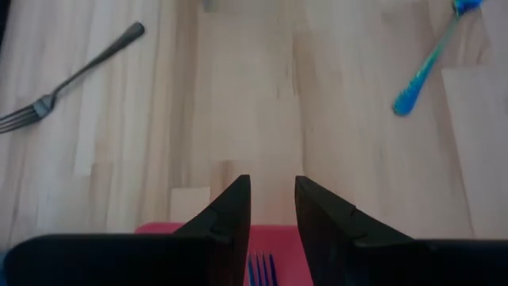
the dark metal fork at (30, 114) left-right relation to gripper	left
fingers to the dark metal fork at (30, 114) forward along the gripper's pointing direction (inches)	8.0
